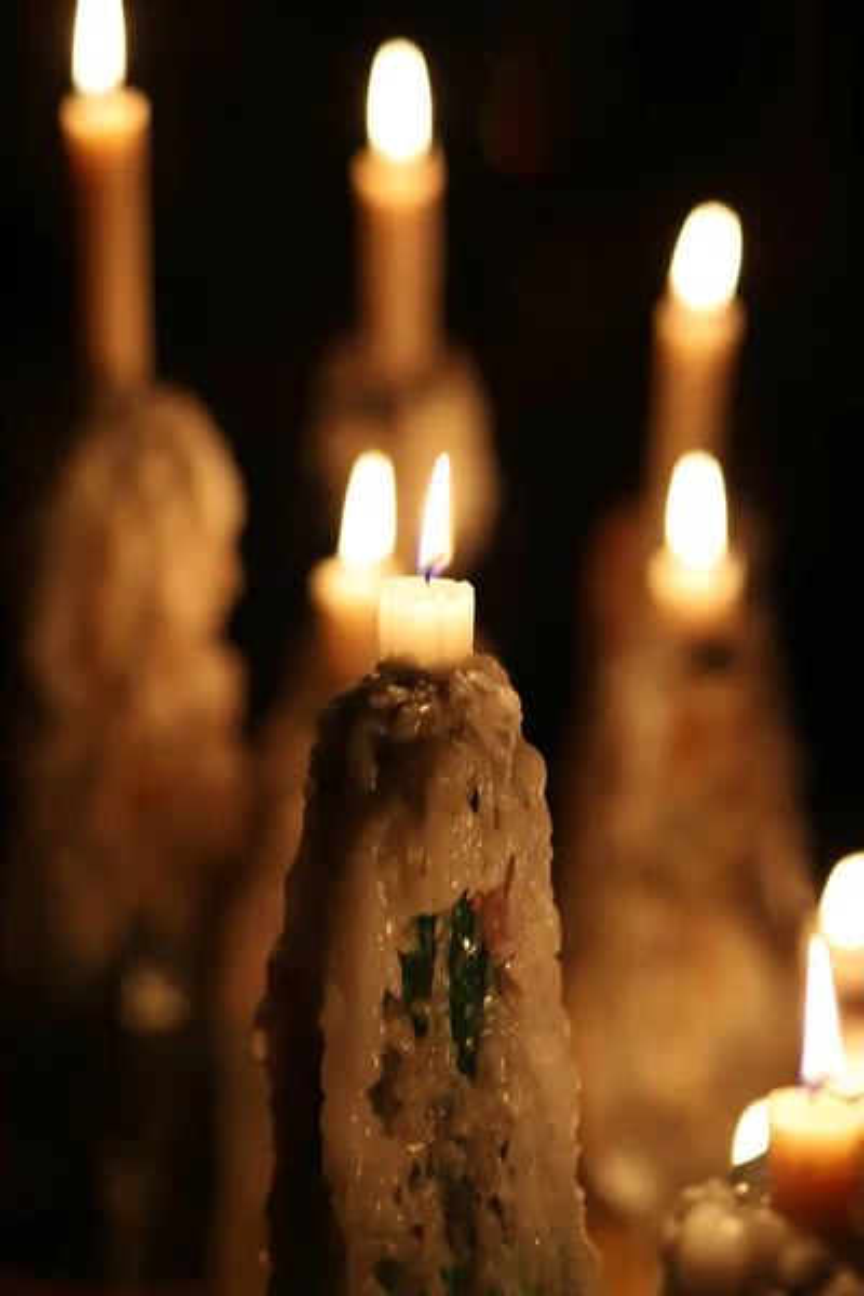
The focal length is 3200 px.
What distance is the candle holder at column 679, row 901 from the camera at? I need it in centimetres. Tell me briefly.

Roughly 92.2 centimeters.

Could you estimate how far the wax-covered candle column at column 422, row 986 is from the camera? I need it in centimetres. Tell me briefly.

Around 68.5 centimeters.

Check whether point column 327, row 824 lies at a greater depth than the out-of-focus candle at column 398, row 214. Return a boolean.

false

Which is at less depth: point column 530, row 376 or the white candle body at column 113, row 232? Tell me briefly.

The white candle body at column 113, row 232, I think.

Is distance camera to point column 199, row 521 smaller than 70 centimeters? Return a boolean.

false

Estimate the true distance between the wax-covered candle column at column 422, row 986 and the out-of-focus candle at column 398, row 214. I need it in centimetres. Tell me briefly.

The distance is about 35.4 centimeters.

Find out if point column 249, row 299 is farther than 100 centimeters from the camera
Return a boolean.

true

